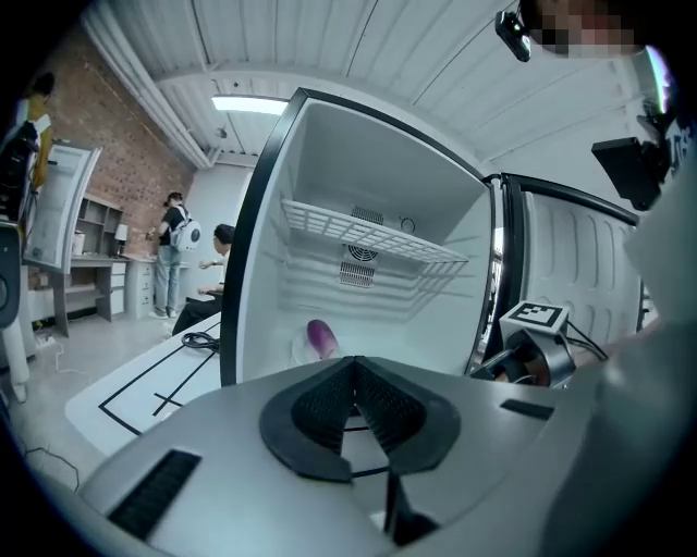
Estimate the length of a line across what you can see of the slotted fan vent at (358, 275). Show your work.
True size: about 8.5 cm
Edges: (340, 272), (372, 278)
Size in pixels = sqrt((372 - 340)^2 + (278 - 272)^2) = 33 px
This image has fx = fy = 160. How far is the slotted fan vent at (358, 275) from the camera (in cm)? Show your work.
Distance = focal length * true size / size in pixels = 160 * 8.5 / 33 = 41.2 cm
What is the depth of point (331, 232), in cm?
30.5
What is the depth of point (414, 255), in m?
0.359
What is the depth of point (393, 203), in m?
0.399
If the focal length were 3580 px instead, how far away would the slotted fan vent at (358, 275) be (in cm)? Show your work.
Distance = focal length * true size / size in pixels = 3580 * 8.5 / 33 = 922.1 cm
